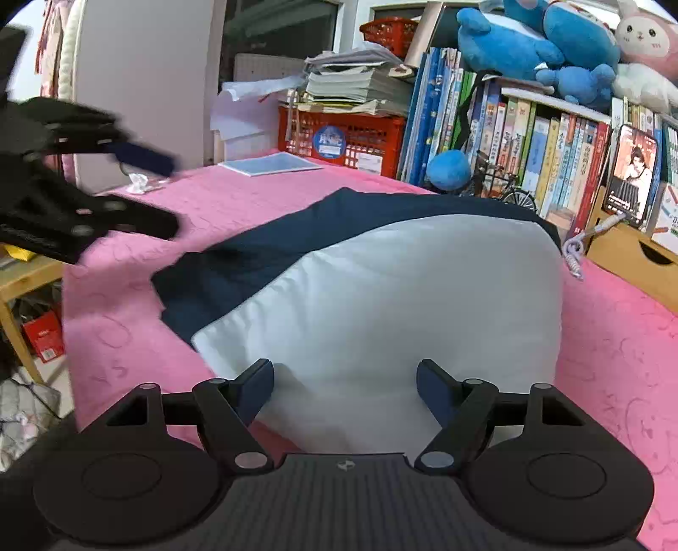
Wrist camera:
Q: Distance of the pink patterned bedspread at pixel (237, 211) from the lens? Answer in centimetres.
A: 39.1
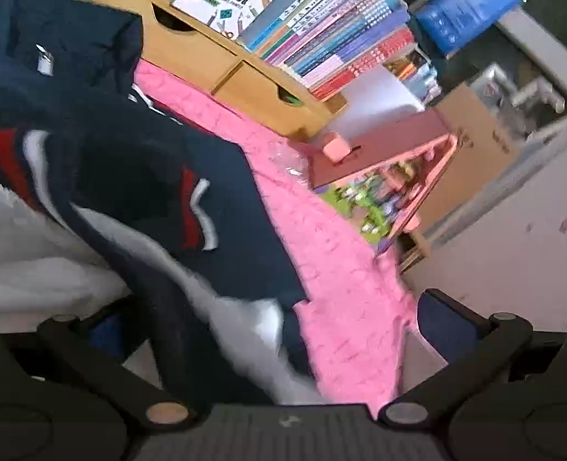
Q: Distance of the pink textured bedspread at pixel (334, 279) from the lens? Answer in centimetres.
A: 51.6
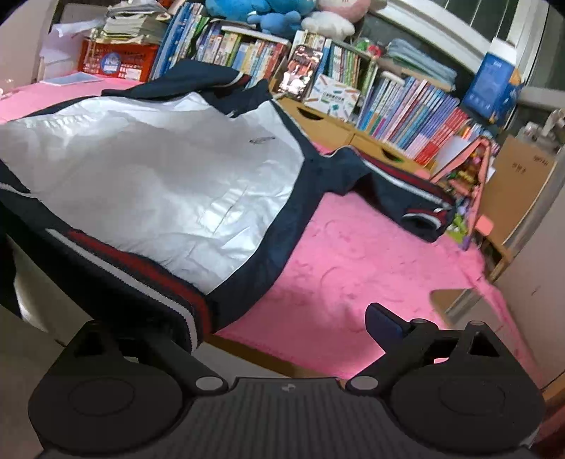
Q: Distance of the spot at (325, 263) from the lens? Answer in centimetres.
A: 25.3
